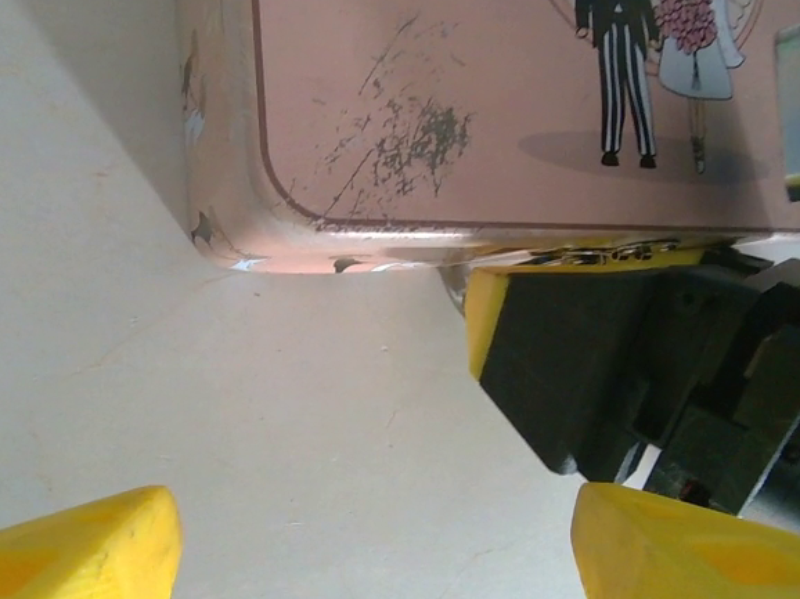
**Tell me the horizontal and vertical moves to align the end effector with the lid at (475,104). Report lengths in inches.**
0.9 to the right / 2.4 up

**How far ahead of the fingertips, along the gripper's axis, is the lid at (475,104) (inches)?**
2.5

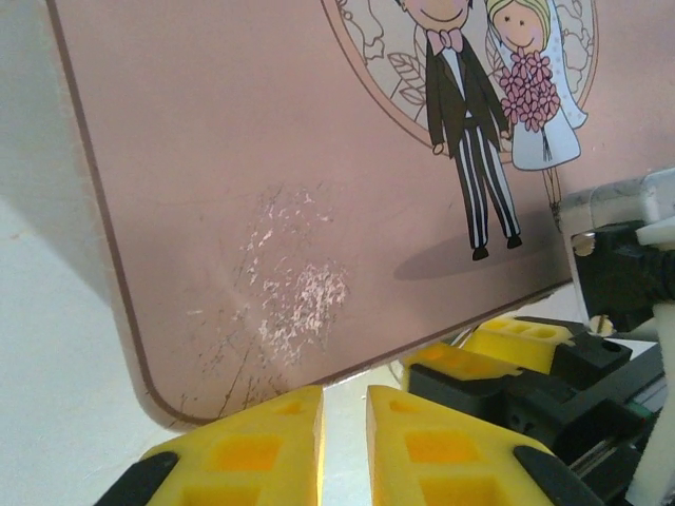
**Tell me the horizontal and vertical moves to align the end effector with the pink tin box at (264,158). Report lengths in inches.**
0.8 to the left / 1.9 up

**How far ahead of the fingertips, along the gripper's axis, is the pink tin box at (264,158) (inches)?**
1.2

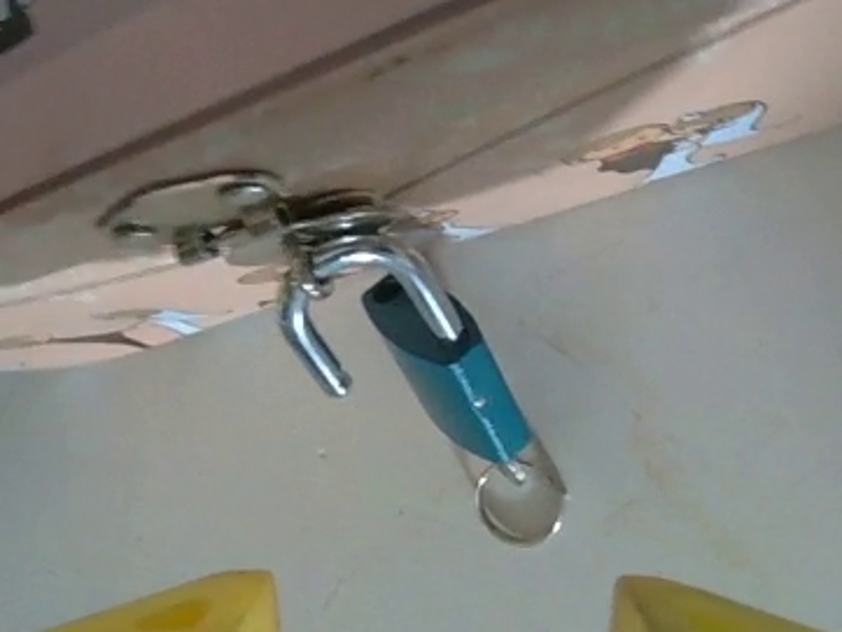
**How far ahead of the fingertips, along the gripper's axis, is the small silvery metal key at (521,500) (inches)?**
2.3

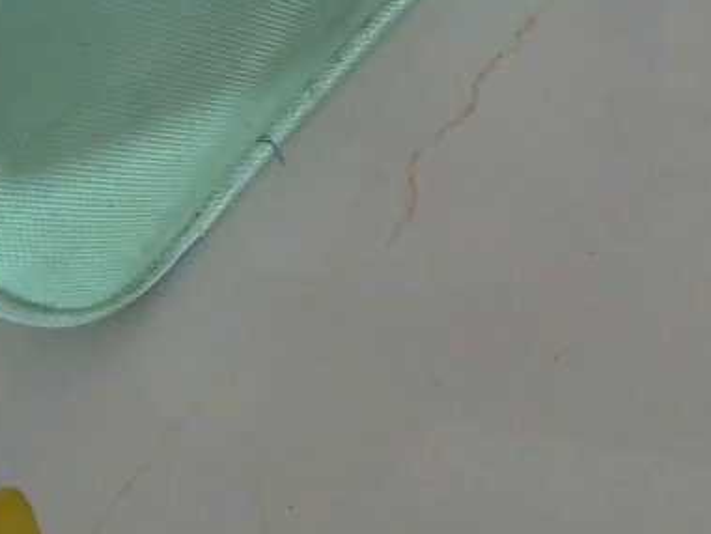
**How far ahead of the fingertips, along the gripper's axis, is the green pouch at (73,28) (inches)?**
4.3

